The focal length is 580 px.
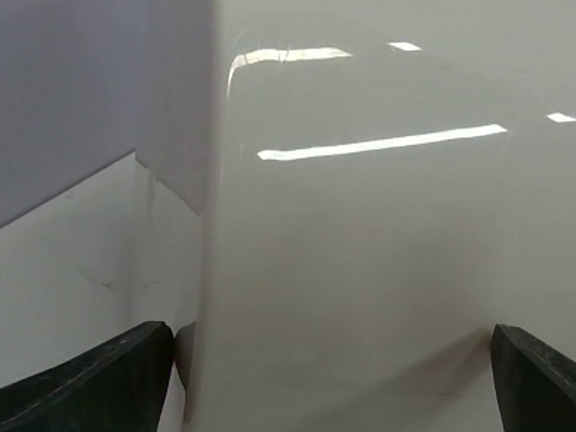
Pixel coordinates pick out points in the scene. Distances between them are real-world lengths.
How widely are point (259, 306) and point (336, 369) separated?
0.025m

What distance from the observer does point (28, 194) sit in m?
0.363

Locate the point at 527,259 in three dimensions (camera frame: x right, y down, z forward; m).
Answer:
(0.060, 0.011, 0.141)

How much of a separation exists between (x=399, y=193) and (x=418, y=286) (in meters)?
0.023

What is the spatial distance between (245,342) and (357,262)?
0.101 ft

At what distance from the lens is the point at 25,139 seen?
0.338m

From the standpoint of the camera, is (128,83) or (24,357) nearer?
(24,357)

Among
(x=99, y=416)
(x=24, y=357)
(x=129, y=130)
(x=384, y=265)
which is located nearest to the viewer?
(x=99, y=416)

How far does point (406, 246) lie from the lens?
13.2cm

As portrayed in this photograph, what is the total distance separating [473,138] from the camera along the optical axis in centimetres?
13.7

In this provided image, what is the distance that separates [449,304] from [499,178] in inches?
1.29

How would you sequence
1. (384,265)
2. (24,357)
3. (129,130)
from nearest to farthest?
(384,265) → (24,357) → (129,130)

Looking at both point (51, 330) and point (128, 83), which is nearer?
point (51, 330)

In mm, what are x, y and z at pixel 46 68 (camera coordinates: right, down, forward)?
(-122, -74, 319)

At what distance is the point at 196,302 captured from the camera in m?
0.127

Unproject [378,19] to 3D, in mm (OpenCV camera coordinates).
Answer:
(21, -46, 139)

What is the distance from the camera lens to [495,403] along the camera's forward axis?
5.92 inches

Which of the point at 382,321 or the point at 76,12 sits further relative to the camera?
the point at 76,12

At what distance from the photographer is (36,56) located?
1.016ft

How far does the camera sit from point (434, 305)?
0.136 meters

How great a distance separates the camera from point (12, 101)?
0.314 m

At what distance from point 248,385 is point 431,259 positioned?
0.170 feet

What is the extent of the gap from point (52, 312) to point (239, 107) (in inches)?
9.85
